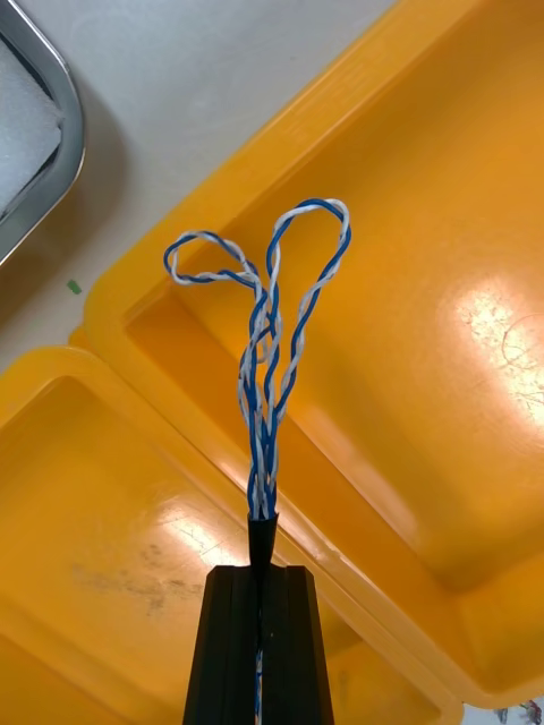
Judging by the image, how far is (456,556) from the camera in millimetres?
308

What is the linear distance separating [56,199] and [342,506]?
0.214 meters

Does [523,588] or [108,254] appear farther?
[523,588]

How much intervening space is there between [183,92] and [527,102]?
0.156 metres

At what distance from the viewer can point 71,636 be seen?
0.349 m

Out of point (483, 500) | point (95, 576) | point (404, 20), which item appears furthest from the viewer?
point (95, 576)

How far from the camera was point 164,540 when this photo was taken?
30.7 cm

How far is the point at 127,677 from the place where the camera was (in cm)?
36.9

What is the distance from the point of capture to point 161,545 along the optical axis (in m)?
0.308

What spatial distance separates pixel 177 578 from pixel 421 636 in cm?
16.7

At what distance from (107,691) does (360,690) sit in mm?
216

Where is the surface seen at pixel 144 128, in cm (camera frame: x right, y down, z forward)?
(-5.5, -11.0, 20.9)

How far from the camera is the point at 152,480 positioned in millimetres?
287

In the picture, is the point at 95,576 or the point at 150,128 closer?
the point at 150,128

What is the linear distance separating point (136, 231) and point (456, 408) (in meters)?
0.204

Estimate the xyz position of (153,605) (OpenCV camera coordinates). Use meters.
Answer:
(-0.082, 0.183, 0.333)

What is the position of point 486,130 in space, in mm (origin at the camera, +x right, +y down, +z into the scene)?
(103, -107, 204)

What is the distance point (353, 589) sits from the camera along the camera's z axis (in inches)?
9.12

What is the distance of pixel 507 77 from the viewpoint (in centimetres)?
19.6

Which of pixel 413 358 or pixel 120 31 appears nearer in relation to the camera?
pixel 120 31

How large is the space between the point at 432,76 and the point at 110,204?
16.1 centimetres

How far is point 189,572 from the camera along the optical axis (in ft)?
1.044

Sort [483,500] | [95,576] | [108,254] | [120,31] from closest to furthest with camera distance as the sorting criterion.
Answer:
1. [120,31]
2. [108,254]
3. [483,500]
4. [95,576]
